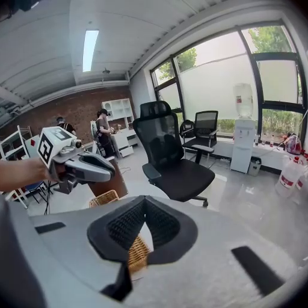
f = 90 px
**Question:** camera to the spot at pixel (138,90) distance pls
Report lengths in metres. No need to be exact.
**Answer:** 2.88 m, roughly.

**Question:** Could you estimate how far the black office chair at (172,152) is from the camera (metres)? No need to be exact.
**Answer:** 1.03 m from the camera.

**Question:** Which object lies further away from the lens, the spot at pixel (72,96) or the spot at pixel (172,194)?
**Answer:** Looks like the spot at pixel (72,96).

